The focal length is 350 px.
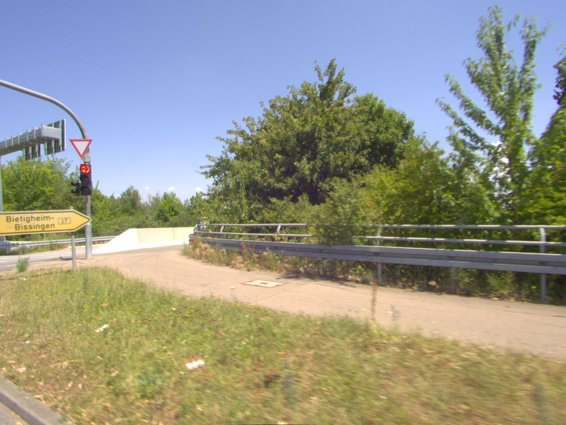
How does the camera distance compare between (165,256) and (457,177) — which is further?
(165,256)

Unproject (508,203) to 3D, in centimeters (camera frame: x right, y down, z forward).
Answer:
(431, -17, 680)

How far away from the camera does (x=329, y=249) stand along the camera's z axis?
7655mm

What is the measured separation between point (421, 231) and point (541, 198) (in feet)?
7.25

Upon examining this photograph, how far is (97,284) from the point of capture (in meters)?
6.27

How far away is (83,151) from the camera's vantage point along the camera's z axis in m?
13.1

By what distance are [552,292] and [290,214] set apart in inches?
239

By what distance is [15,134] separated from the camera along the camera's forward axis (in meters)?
24.0

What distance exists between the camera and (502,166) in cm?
696

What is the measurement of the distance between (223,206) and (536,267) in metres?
9.25

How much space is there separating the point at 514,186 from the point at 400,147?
7.57m

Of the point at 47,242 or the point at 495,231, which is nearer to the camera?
the point at 495,231

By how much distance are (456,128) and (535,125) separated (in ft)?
3.78

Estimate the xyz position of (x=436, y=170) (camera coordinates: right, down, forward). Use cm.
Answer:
(320, -83, 739)

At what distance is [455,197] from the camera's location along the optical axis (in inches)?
292

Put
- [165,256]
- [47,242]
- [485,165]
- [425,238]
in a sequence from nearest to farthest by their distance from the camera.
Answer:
[485,165] → [425,238] → [165,256] → [47,242]

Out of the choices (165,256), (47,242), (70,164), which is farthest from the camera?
(70,164)

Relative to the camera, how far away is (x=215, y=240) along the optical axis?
10445 millimetres

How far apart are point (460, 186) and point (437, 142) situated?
1.65m

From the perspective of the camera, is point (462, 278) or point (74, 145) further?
point (74, 145)

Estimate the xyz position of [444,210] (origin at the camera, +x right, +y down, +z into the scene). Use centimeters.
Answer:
(342, -3, 747)

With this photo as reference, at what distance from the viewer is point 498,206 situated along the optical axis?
21.9ft

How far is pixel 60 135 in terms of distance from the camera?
22.5 m
